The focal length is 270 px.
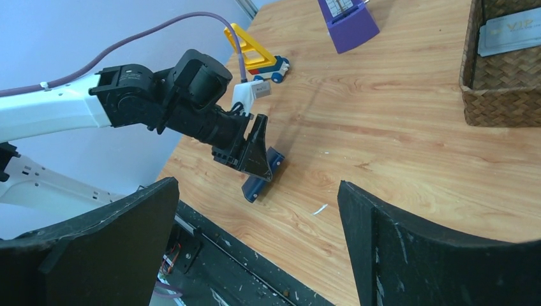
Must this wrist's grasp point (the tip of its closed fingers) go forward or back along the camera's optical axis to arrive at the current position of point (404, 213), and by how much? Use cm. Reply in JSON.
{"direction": "back", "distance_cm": 5.4}

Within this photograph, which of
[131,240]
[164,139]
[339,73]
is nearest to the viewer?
[131,240]

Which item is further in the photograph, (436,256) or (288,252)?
(288,252)

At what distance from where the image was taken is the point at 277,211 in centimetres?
49.5

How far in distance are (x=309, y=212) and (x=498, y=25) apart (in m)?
0.399

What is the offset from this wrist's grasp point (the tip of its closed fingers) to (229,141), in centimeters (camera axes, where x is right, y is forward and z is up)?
(-5.6, 29.3, 3.4)

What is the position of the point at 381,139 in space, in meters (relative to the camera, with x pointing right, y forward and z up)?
(0.183, 0.441, 0.020)

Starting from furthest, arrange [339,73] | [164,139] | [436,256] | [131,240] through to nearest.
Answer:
[164,139]
[339,73]
[131,240]
[436,256]

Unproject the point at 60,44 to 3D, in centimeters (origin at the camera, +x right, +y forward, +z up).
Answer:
(-50.5, 66.1, 26.2)

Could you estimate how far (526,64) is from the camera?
1.193ft

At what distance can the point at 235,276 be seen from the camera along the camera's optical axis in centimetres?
48.2

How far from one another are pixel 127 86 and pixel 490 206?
46.3 cm

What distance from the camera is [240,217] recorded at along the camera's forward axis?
1.781 ft

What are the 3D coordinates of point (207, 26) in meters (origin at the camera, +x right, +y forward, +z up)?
(-0.200, 0.906, 0.416)

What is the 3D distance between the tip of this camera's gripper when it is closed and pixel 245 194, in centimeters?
37.2

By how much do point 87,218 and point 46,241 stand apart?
28 mm

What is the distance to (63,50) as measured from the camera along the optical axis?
0.667 meters

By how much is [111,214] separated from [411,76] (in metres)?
0.497

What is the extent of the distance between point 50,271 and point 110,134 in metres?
0.816

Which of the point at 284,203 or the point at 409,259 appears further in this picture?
the point at 284,203

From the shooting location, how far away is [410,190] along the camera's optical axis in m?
0.377

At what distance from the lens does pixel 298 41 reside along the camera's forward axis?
0.720 m

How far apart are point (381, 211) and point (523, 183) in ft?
1.080

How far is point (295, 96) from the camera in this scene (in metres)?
0.620

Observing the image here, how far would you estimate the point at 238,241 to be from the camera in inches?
20.42

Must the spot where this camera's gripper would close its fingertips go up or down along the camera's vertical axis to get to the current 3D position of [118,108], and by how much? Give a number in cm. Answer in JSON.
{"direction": "up", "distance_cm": 7.6}

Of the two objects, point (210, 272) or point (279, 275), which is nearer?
point (279, 275)
